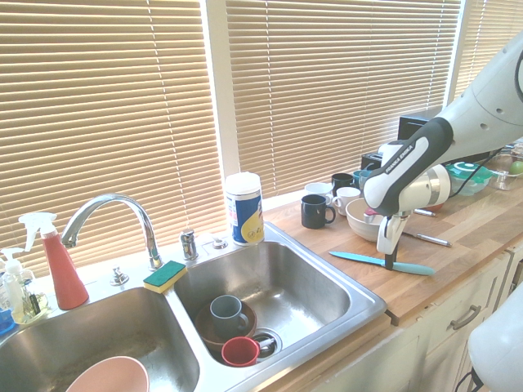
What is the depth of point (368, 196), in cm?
67.3
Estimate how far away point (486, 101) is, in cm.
45.0
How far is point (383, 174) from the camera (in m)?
0.63
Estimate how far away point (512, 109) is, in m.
0.43
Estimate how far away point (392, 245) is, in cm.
75.9
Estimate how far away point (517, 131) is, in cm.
45.8
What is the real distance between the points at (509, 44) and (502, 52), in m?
0.01
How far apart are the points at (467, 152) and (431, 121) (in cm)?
7.2
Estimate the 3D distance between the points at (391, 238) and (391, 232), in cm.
1.4
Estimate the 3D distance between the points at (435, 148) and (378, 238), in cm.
30.5
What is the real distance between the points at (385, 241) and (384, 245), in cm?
1.1
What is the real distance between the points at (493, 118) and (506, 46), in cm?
9.2
